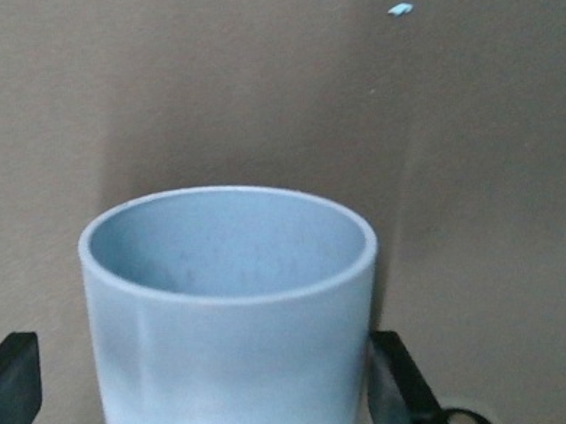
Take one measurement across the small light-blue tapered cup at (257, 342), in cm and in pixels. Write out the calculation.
Physical span ≈ 6.9 cm
Edges: (93, 342), (364, 342)
Apparent span = 364 − 93 = 271 px
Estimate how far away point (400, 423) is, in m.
0.120
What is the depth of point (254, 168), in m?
0.189
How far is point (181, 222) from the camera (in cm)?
17.8
